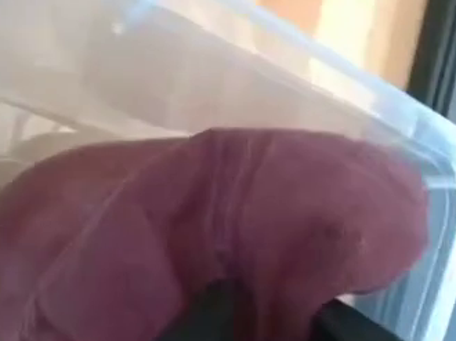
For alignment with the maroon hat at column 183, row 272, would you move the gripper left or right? Should be left.
